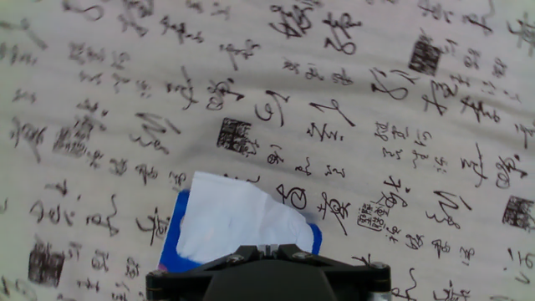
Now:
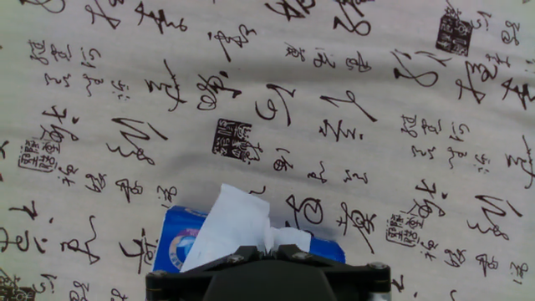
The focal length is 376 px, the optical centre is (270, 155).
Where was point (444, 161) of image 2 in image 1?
[409, 162]
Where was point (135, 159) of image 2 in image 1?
[153, 148]
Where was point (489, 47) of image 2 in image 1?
[453, 69]
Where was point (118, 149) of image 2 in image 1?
[138, 139]
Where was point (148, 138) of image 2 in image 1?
[164, 131]
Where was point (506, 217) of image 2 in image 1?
[459, 210]
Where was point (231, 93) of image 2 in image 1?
[235, 96]
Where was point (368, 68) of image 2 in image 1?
[350, 82]
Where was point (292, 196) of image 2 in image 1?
[281, 185]
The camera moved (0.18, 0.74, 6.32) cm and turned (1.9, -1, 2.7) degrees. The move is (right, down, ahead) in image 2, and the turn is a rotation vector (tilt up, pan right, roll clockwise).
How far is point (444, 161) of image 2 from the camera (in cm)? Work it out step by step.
In image 1: (409, 162)
Lens distortion: small
Corrected for the turn = (409, 162) rotated by (-1.9, 1, -2.7) degrees = (417, 168)
Shift in x = 417 - 444 = -27 px
Pixels from centre = 417 - 270 = 147 px
Depth = (focal length · move right - pixels from centre · move ahead) / shift = (376 · 0.18 - 147 · 6.32) / (-27) = (67.68 - 929.04) / (-27) = -861.36 / (-27) = 31.9 cm
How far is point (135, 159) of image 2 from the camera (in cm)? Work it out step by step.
In image 1: (153, 148)
Lens distortion: small
Corrected for the turn = (153, 148) rotated by (-1.9, 1, -2.7) degrees = (160, 166)
Shift in x = 160 - 135 = 25 px
Pixels from centre = 160 - 270 = -110 px
Depth = (focal length · move right - pixels from centre · move ahead) / shift = (376 · 0.18 - (-110) · 6.32) / 25 = (67.68 - (-695.2)) / 25 = 762.88 / 25 = 30.5 cm
